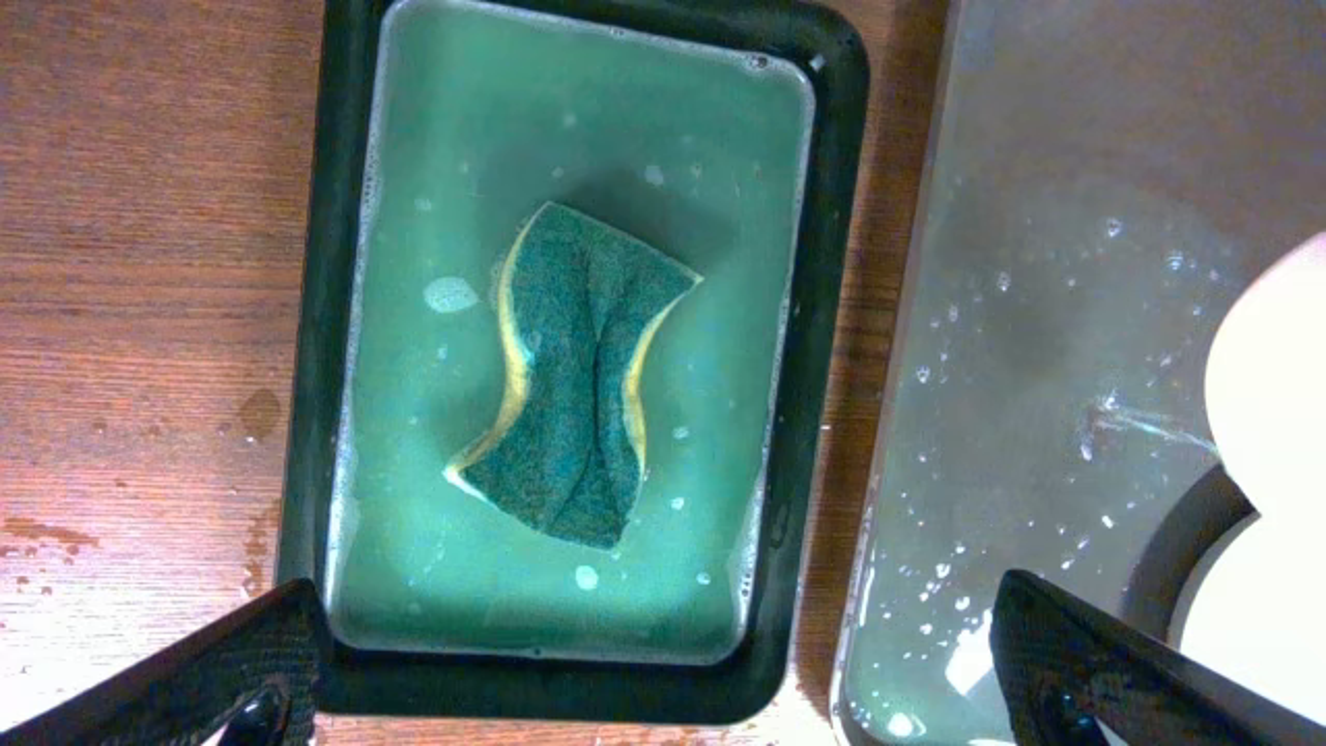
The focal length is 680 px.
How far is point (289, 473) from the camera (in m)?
0.236
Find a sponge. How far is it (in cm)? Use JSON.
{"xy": [591, 289], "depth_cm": 25.6}
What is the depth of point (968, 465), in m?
0.309
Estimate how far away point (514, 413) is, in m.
0.256
